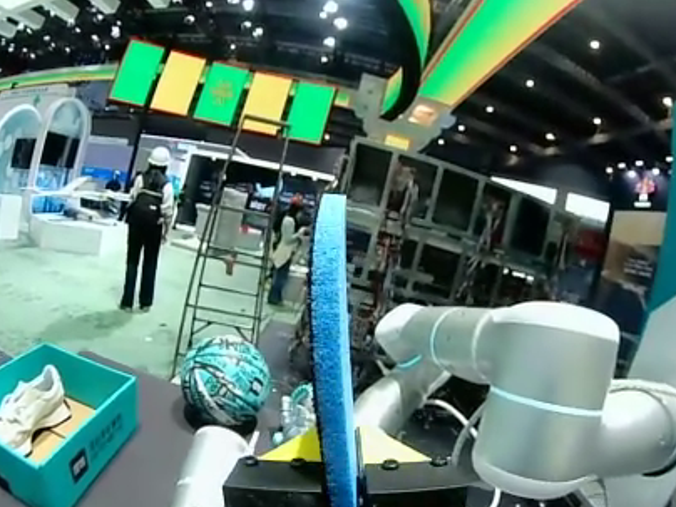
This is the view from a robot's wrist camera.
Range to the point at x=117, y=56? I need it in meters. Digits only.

5.86

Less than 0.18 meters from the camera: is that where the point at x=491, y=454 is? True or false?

False.

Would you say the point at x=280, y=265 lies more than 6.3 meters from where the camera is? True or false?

False.

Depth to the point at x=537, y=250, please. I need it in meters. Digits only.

2.27

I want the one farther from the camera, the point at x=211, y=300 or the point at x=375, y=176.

point at x=211, y=300

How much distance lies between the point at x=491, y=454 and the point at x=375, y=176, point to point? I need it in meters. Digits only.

2.08

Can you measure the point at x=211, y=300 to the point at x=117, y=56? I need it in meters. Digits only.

6.57

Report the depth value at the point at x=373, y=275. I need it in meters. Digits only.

2.32

